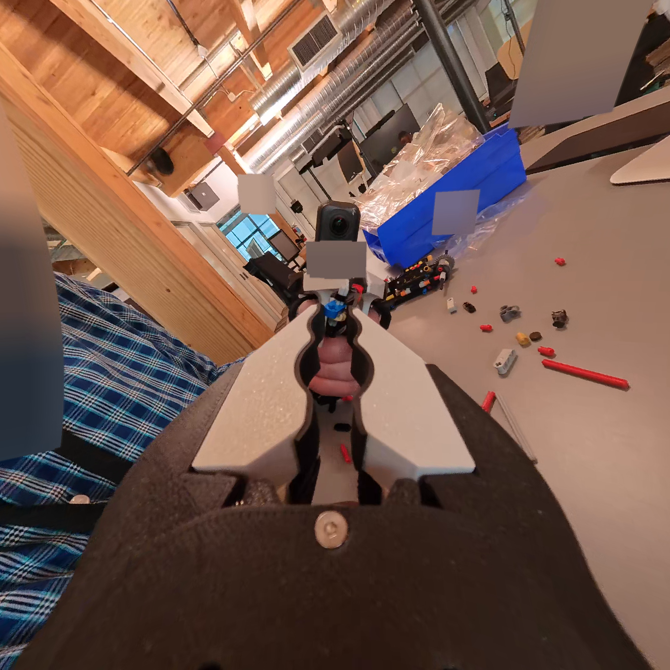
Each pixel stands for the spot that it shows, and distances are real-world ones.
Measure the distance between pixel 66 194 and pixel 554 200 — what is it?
99.5 centimetres

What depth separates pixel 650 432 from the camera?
0.139 metres

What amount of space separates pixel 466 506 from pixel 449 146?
2.079 ft

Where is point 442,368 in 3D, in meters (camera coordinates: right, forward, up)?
(0.105, 0.274, -0.033)

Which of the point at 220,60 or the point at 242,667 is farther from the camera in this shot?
the point at 220,60

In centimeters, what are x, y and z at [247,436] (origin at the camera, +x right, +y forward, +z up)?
(-2.2, 7.0, -2.5)

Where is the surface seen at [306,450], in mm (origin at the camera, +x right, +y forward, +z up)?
(-8, 74, -30)

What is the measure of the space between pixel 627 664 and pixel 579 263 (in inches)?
12.22

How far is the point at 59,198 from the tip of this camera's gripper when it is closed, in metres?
0.897

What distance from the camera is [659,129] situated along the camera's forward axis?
0.348 meters

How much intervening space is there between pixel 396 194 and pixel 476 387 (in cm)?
48.7

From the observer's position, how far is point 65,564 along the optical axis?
15.8cm

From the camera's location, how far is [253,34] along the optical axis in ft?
11.021

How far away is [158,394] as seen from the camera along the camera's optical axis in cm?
25.9

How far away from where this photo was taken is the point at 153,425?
23.6 centimetres

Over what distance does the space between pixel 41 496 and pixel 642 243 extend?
466 mm

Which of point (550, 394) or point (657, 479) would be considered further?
point (550, 394)

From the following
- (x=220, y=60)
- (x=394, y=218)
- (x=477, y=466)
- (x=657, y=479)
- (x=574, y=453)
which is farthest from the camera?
(x=220, y=60)

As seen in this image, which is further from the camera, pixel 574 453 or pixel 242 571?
pixel 574 453

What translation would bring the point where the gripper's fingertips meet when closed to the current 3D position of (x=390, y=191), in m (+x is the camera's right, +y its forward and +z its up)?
(0.117, 0.446, 0.292)

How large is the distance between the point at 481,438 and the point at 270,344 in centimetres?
7.2

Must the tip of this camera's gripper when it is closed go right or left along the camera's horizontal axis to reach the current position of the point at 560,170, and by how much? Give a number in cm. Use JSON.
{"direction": "right", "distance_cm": 36.0}

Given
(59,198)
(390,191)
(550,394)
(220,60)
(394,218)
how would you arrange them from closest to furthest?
(550,394) → (394,218) → (390,191) → (59,198) → (220,60)

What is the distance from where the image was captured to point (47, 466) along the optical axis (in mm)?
176

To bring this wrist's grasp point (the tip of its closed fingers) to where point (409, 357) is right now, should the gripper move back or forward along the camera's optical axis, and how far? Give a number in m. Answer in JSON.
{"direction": "back", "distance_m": 0.055}

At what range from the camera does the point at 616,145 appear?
392 mm

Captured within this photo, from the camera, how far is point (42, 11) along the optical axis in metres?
2.209
